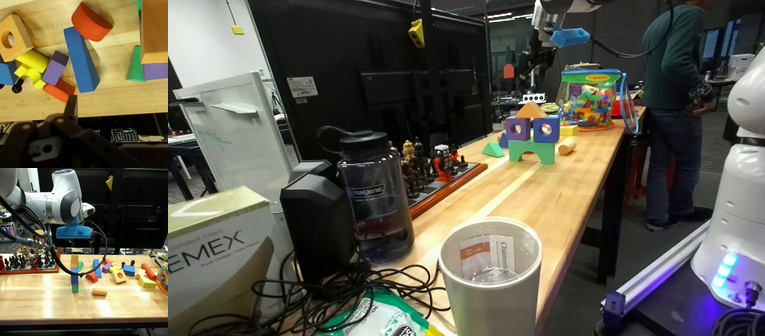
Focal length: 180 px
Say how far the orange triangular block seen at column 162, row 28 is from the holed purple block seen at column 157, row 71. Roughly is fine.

89 mm

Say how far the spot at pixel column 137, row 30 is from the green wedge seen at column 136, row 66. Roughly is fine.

75 mm

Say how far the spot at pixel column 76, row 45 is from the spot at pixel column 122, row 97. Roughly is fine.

217 mm

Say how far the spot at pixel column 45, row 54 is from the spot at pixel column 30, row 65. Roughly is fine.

45 mm

